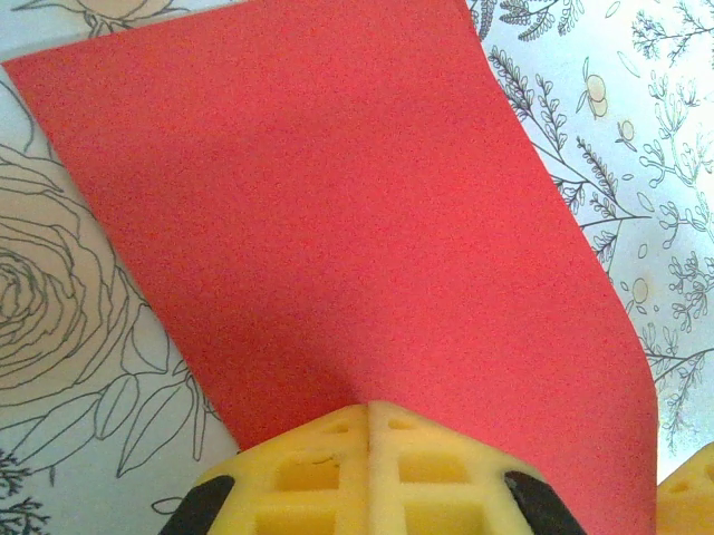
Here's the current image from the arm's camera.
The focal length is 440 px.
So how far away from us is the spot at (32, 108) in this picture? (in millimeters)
69 mm
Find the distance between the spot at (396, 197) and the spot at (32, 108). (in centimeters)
6.9 cm
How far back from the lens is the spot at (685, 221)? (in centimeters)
16.4 cm
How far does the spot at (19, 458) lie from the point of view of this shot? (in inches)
2.7 in
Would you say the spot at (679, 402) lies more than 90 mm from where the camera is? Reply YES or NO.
YES
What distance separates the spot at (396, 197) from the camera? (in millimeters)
100 mm
